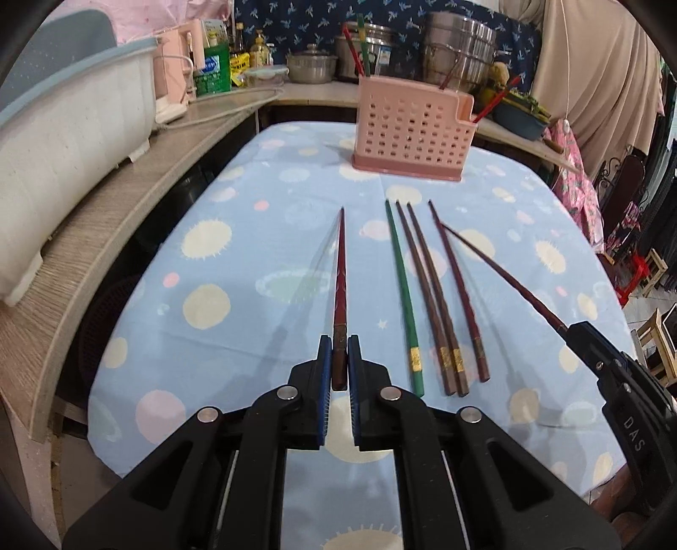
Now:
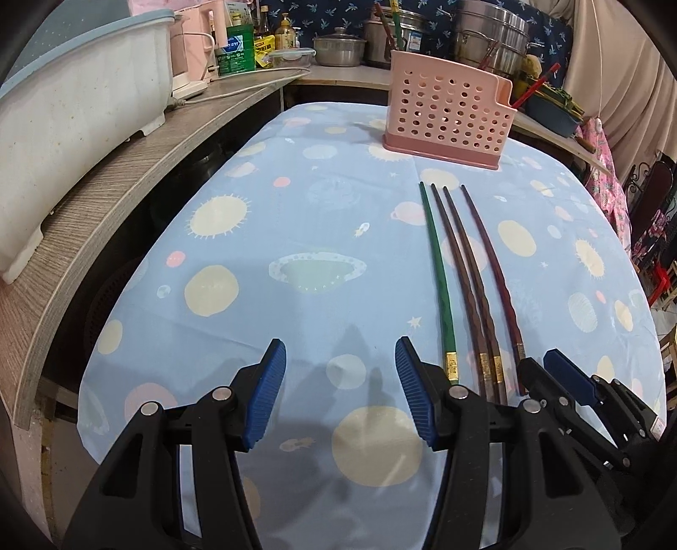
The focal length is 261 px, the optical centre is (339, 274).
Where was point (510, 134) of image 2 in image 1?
[475, 144]
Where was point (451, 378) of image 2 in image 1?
[415, 369]
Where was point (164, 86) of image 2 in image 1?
[149, 114]
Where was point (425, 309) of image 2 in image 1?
[391, 313]
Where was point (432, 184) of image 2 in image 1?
[396, 201]
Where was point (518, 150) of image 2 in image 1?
[482, 159]
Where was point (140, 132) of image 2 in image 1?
[127, 159]
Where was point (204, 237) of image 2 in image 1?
[194, 259]
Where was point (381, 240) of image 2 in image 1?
[351, 255]
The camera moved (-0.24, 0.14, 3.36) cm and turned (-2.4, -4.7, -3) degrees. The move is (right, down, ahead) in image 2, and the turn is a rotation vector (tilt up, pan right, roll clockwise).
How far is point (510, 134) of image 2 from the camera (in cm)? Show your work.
Same point in image 1: (475, 144)
Lens distortion: too large to triangulate
Depth ≈ 59.4 cm
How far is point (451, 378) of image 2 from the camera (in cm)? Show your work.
Same point in image 1: (415, 369)
Lens distortion: too large to triangulate
Depth ≈ 14.6 cm
